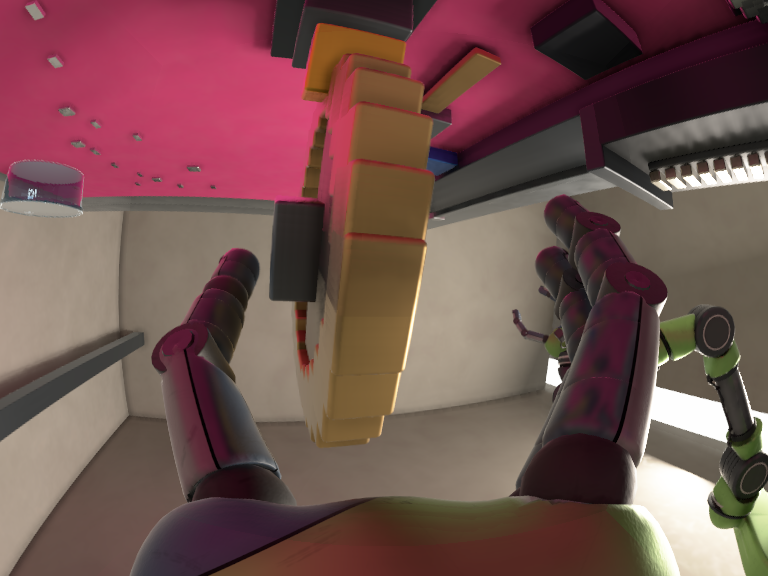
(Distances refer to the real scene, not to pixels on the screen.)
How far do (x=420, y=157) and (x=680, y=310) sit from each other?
2215mm

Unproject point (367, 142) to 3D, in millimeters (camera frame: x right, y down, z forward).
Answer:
(-4, -37, 77)

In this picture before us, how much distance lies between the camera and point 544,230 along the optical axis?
7.636ft

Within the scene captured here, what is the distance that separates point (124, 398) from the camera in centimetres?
136.7

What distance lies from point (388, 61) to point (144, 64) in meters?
0.278

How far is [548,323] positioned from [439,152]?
2.349m

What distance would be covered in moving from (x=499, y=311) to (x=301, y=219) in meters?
2.233

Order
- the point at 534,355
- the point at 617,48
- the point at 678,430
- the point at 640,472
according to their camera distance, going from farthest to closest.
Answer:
1. the point at 534,355
2. the point at 678,430
3. the point at 640,472
4. the point at 617,48

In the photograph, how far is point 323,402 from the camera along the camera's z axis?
99 millimetres

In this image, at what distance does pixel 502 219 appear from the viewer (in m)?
2.174

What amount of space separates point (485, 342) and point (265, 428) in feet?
4.937

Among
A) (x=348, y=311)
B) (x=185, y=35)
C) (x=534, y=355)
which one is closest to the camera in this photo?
(x=348, y=311)

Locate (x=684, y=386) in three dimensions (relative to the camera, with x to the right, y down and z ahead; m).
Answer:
(1.794, 0.588, 1.318)

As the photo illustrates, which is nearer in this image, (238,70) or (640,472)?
(238,70)

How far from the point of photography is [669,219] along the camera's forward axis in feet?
4.827

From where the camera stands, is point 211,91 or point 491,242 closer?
point 211,91

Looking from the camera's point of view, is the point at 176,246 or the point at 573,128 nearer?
the point at 573,128

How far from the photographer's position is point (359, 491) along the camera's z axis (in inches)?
44.28

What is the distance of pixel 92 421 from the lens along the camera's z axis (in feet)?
3.207

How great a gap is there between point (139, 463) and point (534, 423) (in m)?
2.126

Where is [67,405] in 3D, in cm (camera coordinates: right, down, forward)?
(-124.0, 46.0, 80.1)

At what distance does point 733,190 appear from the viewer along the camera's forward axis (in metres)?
1.020

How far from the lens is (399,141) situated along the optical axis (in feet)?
0.261
